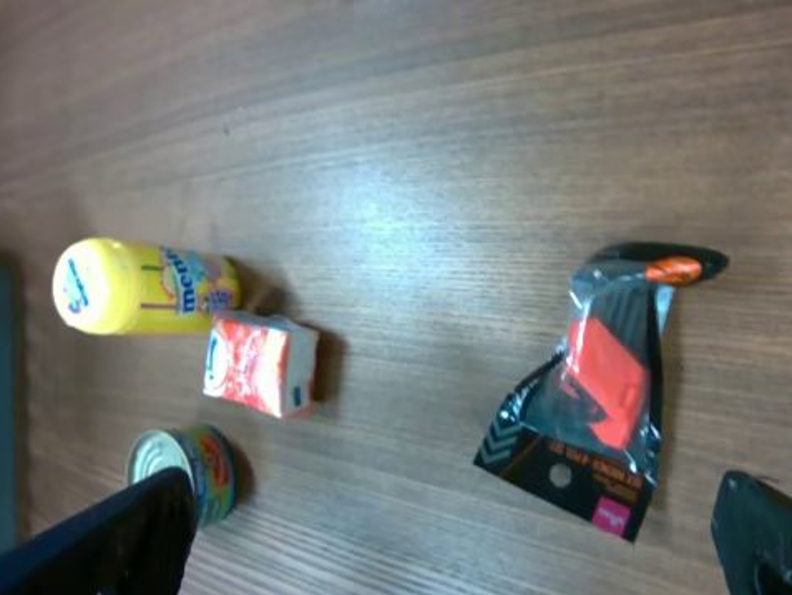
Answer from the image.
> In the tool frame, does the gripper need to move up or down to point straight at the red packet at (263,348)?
down
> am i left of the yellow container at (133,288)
Nope
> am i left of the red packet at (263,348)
Nope
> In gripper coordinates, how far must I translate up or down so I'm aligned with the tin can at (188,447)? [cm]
down 16.3
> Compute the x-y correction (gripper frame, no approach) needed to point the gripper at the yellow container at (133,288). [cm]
left 18.4 and down 5.1
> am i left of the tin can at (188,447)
Nope
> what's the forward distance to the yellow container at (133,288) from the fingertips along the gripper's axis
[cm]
20.6
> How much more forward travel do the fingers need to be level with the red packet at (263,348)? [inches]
7.9
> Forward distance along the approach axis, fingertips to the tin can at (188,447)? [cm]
20.4
